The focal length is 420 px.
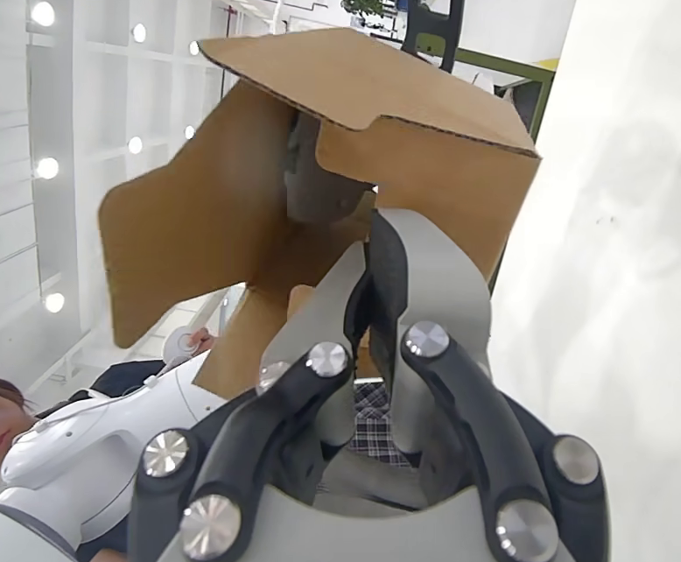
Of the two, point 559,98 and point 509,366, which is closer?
point 559,98

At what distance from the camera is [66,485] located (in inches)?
17.93

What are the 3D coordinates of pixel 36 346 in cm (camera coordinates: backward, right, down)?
(-491.0, -336.5, 70.8)

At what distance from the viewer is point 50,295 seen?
494.8 centimetres

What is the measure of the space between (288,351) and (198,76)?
7.54 meters

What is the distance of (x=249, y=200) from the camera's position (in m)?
0.14

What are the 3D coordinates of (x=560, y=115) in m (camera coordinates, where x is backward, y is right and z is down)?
(-0.497, 0.283, -0.214)

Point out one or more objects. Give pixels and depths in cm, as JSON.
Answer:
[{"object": "carton", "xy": [442, 119], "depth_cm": 11.2}]

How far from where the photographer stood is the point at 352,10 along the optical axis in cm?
559.9

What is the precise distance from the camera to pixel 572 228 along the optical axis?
1.471 ft

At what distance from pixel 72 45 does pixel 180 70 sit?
2.04m

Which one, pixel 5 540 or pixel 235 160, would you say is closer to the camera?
pixel 235 160

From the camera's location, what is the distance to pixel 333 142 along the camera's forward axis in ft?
0.37

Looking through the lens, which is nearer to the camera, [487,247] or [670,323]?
[487,247]

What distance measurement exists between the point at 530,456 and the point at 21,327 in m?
5.75

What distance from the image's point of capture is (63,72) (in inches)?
167.57

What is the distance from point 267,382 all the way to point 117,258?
0.05 m

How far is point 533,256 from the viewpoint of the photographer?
545 mm
